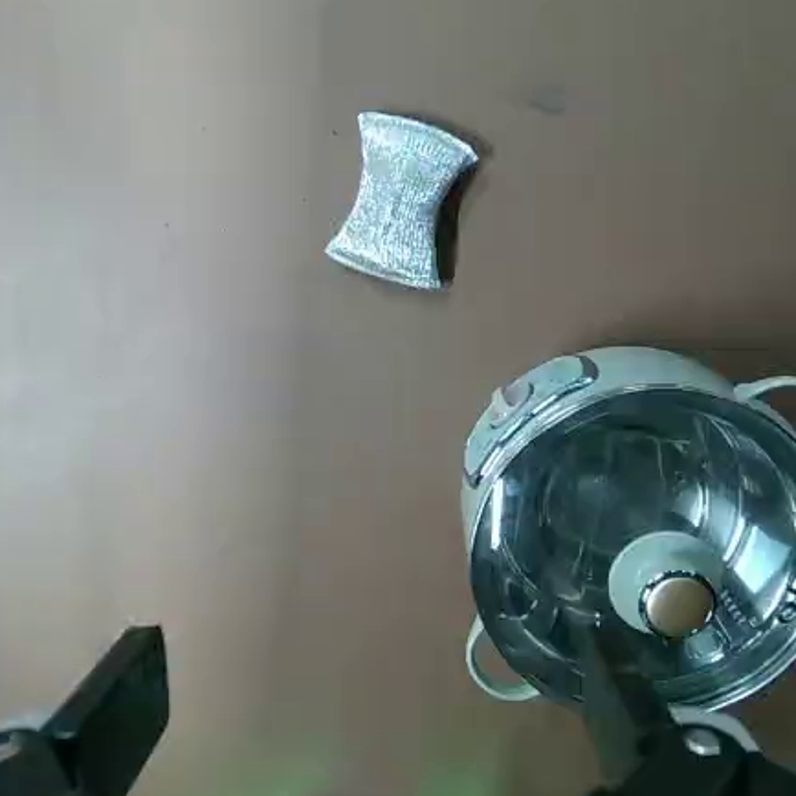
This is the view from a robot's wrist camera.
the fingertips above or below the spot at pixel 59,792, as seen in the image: above
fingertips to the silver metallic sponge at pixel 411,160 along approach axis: 40.3 centimeters
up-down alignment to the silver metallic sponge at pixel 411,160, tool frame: up 17.7 centimeters
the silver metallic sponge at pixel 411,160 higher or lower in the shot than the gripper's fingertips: higher
